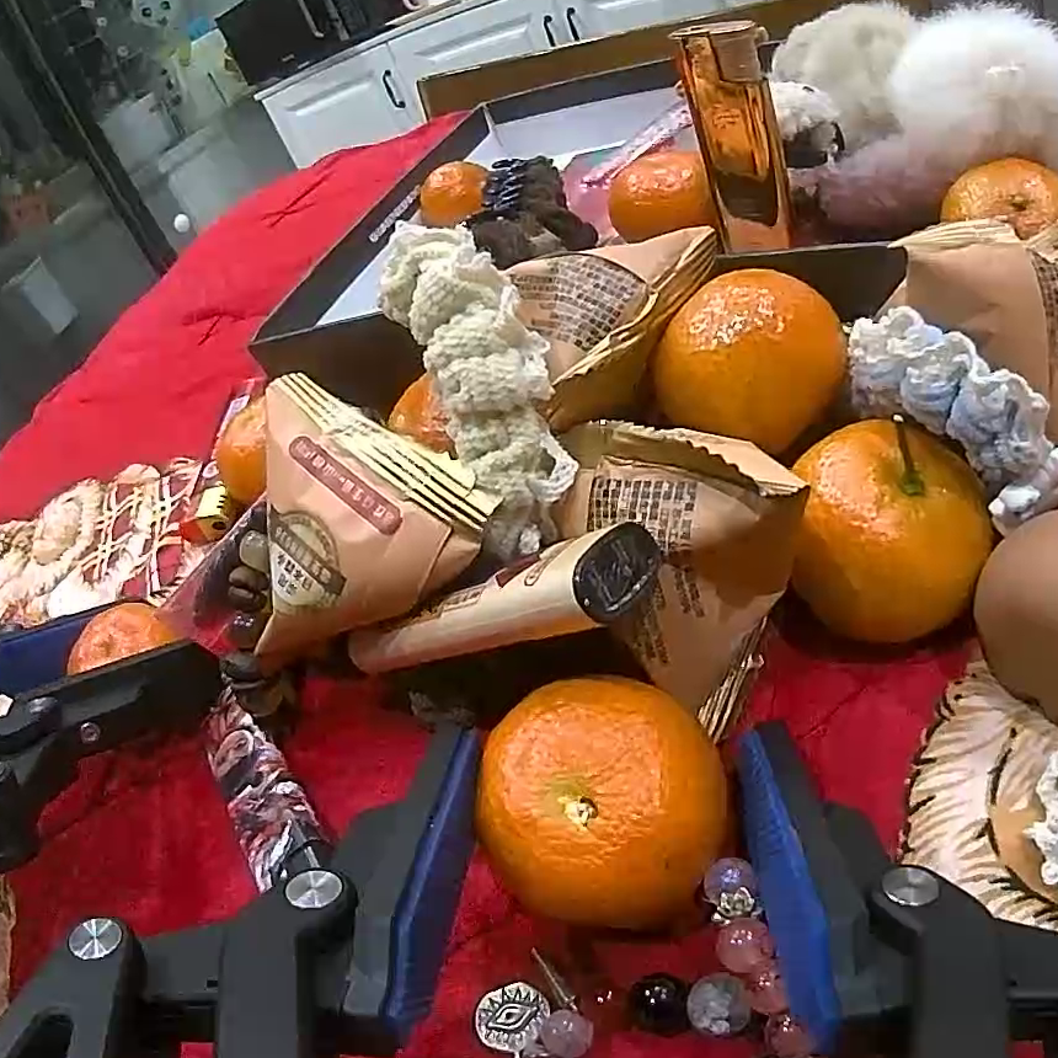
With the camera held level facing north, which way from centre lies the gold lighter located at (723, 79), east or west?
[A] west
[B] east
B
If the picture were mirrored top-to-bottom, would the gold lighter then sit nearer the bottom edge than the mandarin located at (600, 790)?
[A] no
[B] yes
B
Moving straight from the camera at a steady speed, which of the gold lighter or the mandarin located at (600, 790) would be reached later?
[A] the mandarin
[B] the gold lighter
B
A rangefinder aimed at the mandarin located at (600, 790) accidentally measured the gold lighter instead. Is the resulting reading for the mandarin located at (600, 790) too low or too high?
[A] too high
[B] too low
A
